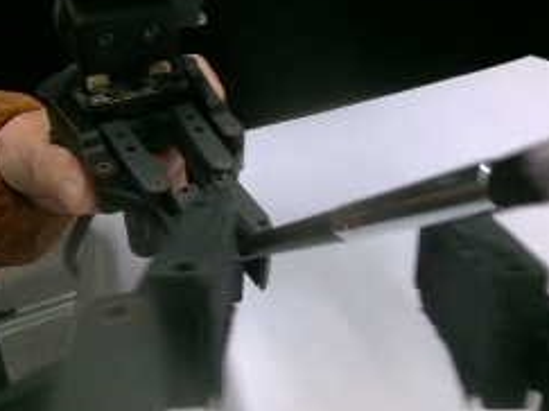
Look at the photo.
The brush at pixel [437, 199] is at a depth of 7.0 cm.
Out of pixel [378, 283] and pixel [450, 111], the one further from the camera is pixel [450, 111].
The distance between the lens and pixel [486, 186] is 6.2 cm.
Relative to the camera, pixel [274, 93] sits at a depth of 80.4 cm.
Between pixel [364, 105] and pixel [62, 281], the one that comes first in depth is pixel [364, 105].
